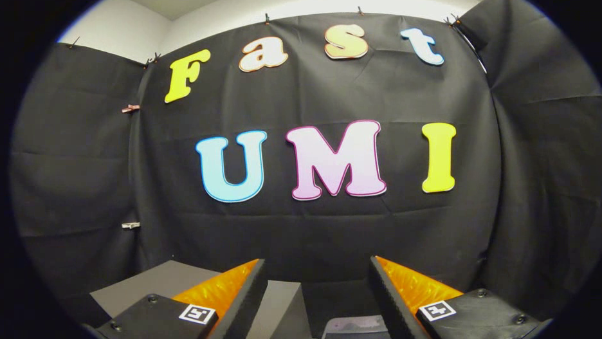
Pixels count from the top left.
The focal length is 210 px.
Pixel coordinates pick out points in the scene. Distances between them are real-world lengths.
From the spot at pixel (478, 193) to the spot at pixel (478, 82) it is 62.4 centimetres.
Looking through the camera, the spot at pixel (166, 273) is about 36.7 centimetres away.
When the spot at pixel (315, 296) and the spot at pixel (478, 193) are compared by camera distance, the farther is the spot at pixel (315, 296).
The spot at pixel (366, 105) is at a depth of 77.6 centimetres.
